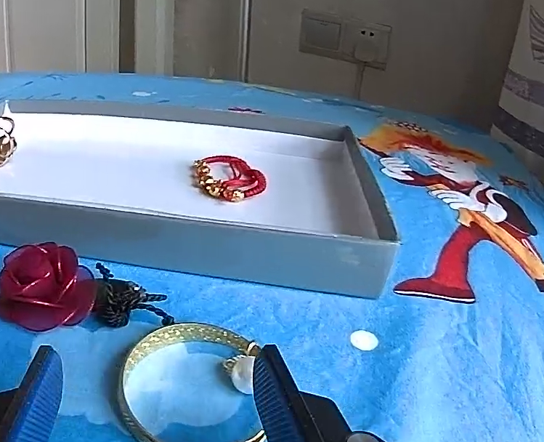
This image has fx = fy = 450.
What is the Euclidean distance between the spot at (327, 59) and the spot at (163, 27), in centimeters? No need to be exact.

About 34 cm apart.

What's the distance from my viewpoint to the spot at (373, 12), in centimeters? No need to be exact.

Close to 80 cm.

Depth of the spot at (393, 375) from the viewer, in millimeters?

173 mm.

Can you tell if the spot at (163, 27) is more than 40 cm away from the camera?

yes

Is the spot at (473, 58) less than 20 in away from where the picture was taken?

no

